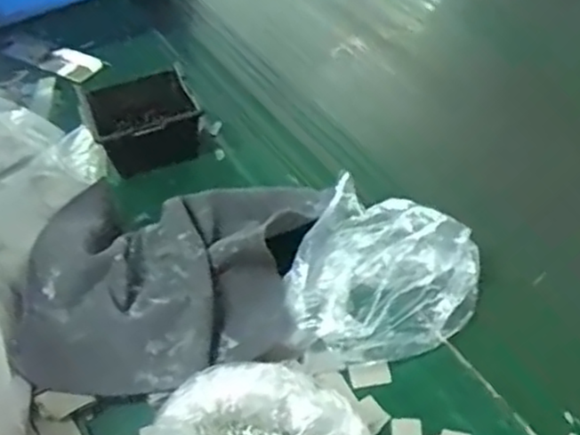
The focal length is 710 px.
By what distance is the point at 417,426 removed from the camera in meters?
0.54

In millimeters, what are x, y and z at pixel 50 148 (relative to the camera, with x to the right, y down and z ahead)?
(-234, -68, 694)

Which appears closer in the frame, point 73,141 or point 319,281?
point 319,281

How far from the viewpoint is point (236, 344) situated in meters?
0.59

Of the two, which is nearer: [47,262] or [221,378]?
[221,378]

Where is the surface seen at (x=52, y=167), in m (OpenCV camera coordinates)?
(-0.224, -0.047, 0.673)

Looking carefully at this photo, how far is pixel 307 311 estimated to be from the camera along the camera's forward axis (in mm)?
577

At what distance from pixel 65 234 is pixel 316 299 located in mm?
224

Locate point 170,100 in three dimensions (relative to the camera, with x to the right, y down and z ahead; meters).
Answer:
(-0.137, -0.134, 0.814)

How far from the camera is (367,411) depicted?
555 millimetres

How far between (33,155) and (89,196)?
7.1cm

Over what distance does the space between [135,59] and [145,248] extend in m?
0.45

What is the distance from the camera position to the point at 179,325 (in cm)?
59.6

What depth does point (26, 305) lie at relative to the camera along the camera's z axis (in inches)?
23.21

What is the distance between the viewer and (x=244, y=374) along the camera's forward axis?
52.5 centimetres

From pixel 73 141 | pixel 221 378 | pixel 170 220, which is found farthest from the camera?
pixel 73 141

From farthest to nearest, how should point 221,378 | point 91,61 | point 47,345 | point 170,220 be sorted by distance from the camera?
1. point 91,61
2. point 170,220
3. point 47,345
4. point 221,378

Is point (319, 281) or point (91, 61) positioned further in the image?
point (91, 61)

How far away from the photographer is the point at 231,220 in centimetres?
71.9

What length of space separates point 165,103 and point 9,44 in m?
0.35

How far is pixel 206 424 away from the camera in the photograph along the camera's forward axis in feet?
1.72

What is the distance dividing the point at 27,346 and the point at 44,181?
159mm

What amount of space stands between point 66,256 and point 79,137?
184mm
